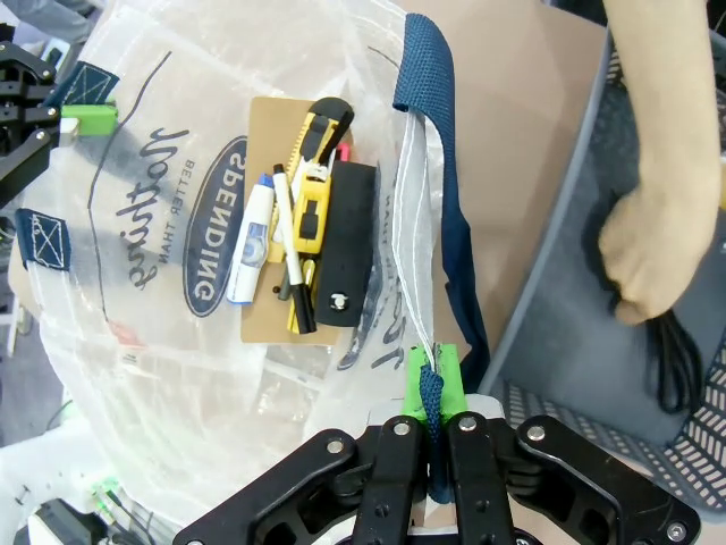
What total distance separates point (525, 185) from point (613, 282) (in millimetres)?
106

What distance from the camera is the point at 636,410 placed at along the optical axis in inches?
10.69

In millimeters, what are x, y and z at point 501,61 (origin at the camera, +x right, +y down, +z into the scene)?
(132, -202, 323)

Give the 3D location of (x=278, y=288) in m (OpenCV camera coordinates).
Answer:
(-0.048, 0.002, 0.249)

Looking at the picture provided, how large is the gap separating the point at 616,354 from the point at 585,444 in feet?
0.800

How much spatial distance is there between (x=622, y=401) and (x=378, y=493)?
289mm

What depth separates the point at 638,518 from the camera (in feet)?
0.197

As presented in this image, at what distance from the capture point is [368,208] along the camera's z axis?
221mm

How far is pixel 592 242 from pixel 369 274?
190 millimetres

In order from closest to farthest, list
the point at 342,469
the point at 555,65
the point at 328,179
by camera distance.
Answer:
the point at 342,469
the point at 328,179
the point at 555,65

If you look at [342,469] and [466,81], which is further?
[466,81]

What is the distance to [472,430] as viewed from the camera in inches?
3.91

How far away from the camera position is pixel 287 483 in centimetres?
8.6

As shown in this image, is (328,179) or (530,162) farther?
(530,162)

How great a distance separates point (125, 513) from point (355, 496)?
2.543ft

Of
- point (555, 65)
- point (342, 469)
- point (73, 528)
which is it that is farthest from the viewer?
point (73, 528)

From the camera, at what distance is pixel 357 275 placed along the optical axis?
219 mm

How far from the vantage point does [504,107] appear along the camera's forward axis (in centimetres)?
32.0

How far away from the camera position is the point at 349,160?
23.8cm

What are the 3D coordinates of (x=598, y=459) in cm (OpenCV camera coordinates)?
(5.7, 4.1, 8.1)

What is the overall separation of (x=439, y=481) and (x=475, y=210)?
0.252 m

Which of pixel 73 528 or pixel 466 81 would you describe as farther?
pixel 73 528

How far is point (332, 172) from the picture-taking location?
8.64 inches
